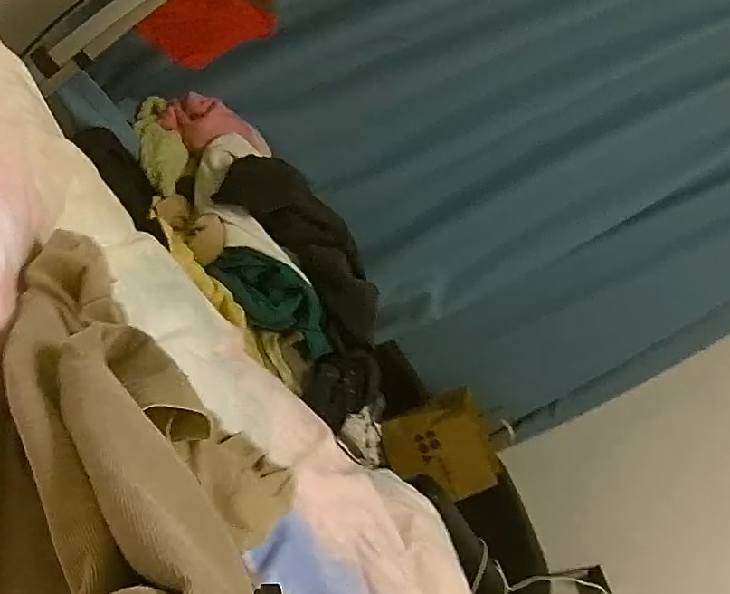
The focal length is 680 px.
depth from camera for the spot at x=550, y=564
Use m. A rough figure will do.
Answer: 1.87 metres
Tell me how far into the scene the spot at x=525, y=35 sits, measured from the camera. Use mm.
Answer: 1580 millimetres
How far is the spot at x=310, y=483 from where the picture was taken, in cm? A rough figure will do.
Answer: 65 centimetres
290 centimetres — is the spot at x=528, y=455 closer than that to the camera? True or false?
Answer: true
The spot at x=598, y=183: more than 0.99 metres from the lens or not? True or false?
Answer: true
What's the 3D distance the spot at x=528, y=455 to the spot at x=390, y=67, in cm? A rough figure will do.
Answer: 134 centimetres
